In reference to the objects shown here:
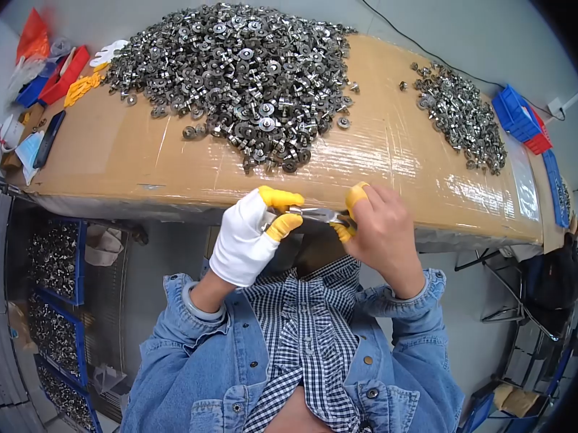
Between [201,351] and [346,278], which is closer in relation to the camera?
[201,351]

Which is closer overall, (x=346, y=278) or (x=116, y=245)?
(x=346, y=278)

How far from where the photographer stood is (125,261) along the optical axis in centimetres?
77.5

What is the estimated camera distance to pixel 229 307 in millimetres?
342

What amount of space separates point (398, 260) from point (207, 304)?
0.251 meters

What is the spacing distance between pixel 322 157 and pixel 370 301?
254mm

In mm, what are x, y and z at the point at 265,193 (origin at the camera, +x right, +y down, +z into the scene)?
(-25, -25, 240)

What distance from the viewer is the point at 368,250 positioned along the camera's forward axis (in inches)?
9.42

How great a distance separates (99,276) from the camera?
2.405 ft

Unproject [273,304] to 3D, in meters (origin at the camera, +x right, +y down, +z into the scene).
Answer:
(-0.026, 0.161, 0.384)

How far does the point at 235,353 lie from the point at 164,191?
25.4 centimetres

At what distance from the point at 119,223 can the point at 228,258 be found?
0.919m

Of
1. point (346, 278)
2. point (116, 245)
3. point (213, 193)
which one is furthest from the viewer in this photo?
point (116, 245)

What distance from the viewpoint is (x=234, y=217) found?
9.16 inches

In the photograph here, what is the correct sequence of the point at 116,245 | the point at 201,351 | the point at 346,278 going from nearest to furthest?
the point at 201,351, the point at 346,278, the point at 116,245

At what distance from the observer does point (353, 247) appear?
0.828 feet

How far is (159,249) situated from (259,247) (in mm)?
915

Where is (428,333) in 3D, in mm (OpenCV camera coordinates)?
(236, 188, 275)

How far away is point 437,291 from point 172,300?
0.404 metres

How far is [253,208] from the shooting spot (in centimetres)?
23.1

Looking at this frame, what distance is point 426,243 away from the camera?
38.5 cm

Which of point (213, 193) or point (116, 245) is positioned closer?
point (213, 193)

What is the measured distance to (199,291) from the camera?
0.903 feet
